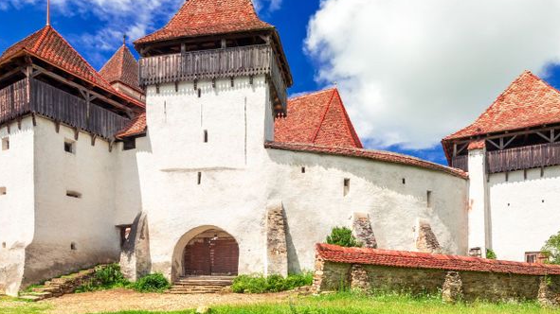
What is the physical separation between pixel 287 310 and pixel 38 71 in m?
14.5

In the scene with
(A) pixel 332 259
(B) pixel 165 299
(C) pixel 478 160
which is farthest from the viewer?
(C) pixel 478 160

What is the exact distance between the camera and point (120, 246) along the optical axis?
21.9 metres

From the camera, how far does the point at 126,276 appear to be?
1974cm

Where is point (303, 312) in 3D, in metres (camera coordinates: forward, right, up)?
(9.81, 0.45, -2.97)

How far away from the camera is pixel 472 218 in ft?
74.8

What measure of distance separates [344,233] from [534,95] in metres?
12.5

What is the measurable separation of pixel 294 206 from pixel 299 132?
6573 millimetres

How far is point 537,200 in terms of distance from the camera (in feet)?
73.8

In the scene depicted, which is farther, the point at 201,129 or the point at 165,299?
the point at 201,129

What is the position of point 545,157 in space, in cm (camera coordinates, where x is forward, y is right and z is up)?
(2223, 1145, -2)

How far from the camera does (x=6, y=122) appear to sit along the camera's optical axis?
64.8 feet

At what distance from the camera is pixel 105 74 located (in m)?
34.0

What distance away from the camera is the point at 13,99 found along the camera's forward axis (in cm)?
1949

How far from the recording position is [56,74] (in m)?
20.4

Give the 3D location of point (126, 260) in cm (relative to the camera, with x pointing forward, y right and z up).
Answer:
(1995, -593, -401)

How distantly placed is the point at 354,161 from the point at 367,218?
229 centimetres

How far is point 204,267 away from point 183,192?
3887 mm

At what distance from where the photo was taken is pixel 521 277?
1389 centimetres

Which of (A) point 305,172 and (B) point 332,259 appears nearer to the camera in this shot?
(B) point 332,259

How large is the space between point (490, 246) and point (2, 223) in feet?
66.3

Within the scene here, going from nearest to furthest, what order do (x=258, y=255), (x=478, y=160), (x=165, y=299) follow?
(x=165, y=299)
(x=258, y=255)
(x=478, y=160)
